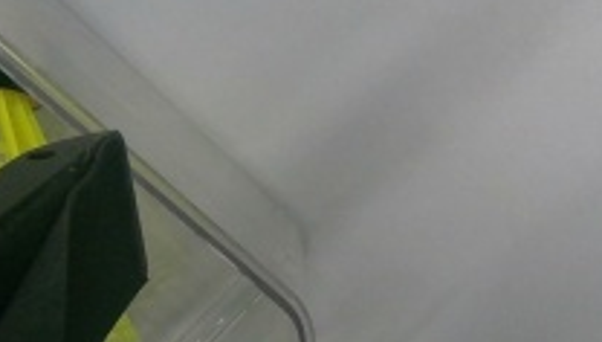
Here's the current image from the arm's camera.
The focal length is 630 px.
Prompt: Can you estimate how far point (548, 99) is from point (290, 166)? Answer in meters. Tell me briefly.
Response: A string stretched from point (290, 166) to point (548, 99) would measure 0.075m.

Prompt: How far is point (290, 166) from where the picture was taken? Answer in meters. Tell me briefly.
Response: The estimated depth of point (290, 166) from the camera is 0.171m.

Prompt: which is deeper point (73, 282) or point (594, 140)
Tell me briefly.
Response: Comparing how far point (73, 282) and point (594, 140) are from the camera, the farther is point (594, 140).

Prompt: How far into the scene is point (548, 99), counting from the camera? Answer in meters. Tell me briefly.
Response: The distance between the lens and point (548, 99) is 0.170m.

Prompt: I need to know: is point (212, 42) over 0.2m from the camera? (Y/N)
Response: N

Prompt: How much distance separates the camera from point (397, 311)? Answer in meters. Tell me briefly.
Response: The distance between the lens and point (397, 311) is 0.177m.

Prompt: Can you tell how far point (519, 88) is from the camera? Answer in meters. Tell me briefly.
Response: Point (519, 88) is at a depth of 0.170m.

